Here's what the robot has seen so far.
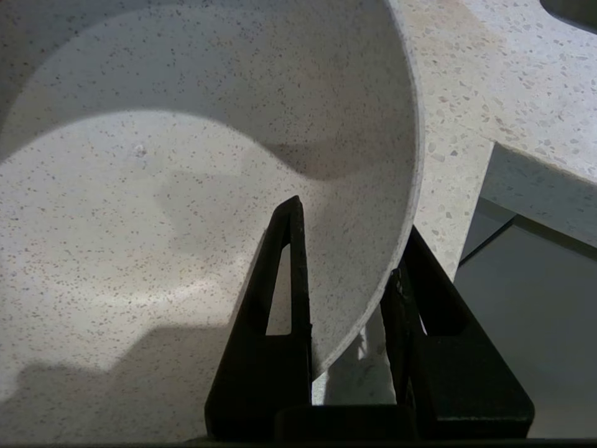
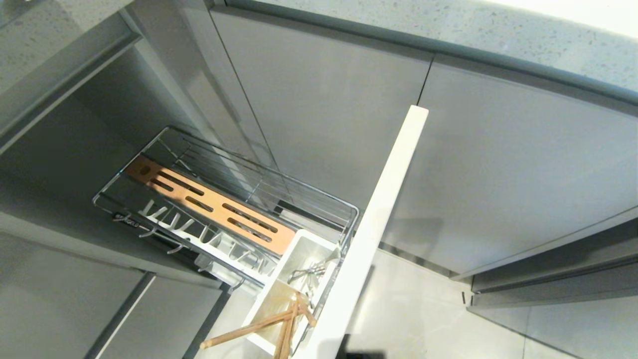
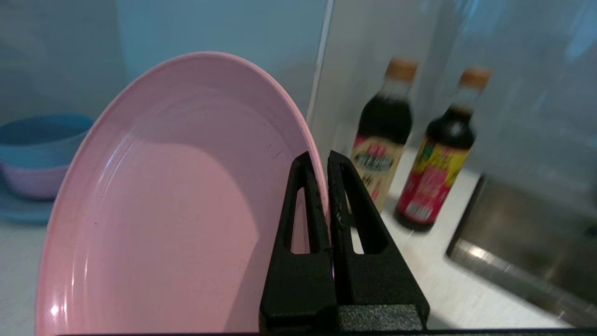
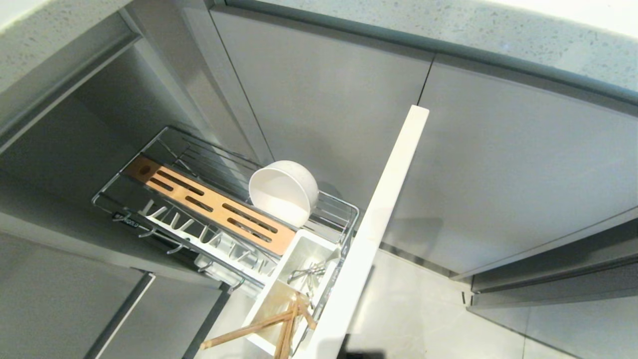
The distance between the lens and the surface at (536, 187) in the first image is 19.5 centimeters.
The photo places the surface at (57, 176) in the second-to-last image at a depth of 38.6 centimeters.
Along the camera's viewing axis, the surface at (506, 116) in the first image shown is 19.2 centimeters out.
